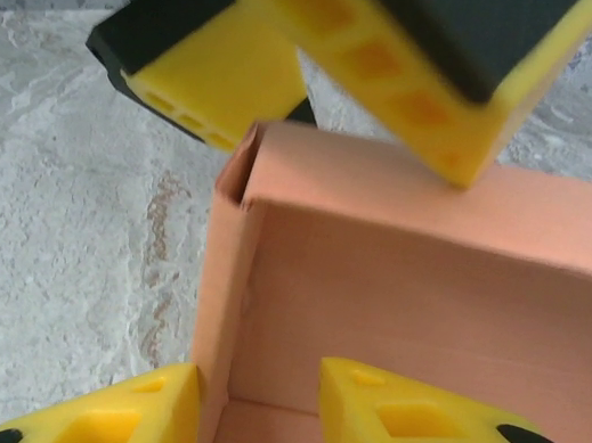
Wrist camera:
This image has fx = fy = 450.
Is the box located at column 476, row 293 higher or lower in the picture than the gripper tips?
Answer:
Higher.
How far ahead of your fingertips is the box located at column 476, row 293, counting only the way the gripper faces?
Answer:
Approx. 28mm.
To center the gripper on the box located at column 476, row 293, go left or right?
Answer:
Right.
